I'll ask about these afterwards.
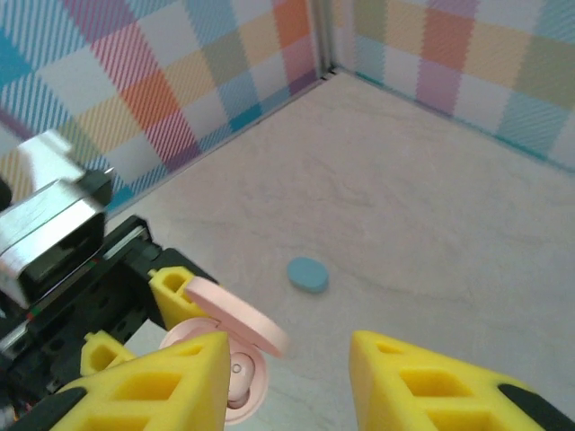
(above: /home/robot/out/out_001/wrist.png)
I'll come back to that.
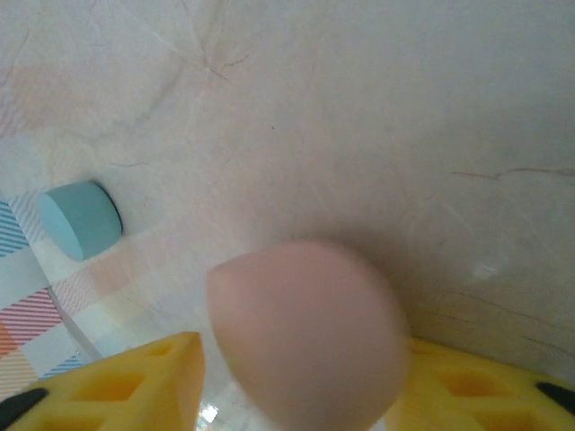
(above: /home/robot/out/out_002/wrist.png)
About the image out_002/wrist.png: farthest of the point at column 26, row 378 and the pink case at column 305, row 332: the point at column 26, row 378
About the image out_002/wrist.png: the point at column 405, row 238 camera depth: 7 cm
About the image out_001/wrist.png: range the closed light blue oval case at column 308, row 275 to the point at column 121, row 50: 48 cm
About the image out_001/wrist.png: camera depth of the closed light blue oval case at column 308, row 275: 49 cm
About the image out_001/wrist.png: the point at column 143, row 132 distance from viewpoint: 69 cm
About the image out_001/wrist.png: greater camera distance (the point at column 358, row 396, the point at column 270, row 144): the point at column 270, row 144
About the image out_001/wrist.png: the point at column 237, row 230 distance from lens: 59 cm
